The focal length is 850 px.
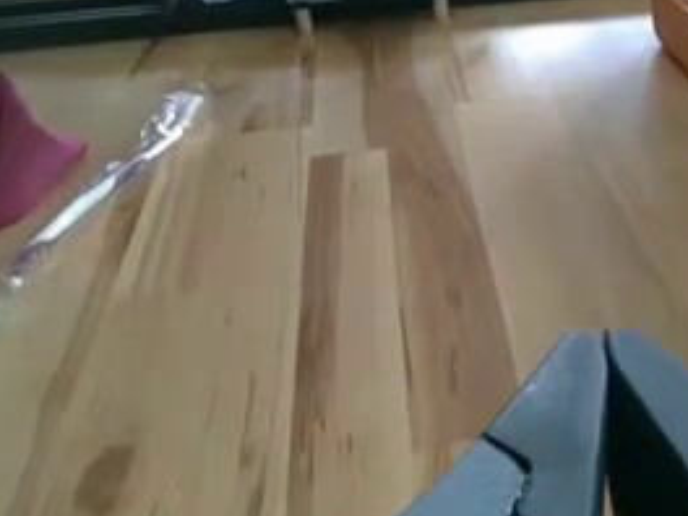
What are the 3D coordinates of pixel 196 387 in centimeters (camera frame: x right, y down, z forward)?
(-5.7, 5.2, 36.6)

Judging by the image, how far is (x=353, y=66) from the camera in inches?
23.98

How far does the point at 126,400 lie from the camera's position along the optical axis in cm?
36.6

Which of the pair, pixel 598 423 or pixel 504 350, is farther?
pixel 504 350

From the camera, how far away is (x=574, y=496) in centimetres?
6.2

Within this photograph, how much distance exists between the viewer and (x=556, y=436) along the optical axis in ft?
0.236

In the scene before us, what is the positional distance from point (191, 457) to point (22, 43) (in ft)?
1.584

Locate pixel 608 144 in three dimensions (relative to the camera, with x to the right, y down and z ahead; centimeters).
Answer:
(15.4, -6.6, 47.2)

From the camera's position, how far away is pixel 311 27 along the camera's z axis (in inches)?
26.42

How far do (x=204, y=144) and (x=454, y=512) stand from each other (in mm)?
494

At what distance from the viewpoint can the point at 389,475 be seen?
30.9 cm

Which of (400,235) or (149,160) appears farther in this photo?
(149,160)

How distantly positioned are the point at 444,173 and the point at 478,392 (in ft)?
0.561

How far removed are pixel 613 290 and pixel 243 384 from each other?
0.537 feet

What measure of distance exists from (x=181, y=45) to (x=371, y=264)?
0.341 meters

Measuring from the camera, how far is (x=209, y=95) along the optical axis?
0.596 metres

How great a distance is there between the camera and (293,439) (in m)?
0.332

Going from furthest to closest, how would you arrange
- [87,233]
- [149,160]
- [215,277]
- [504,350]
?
[149,160]
[87,233]
[215,277]
[504,350]

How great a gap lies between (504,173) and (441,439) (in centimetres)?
19.2

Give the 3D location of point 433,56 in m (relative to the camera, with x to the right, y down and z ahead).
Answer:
(0.066, -0.146, 0.605)

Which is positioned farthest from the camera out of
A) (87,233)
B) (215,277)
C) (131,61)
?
(131,61)

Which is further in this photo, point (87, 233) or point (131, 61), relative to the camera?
point (131, 61)

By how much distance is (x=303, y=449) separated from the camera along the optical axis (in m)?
0.328
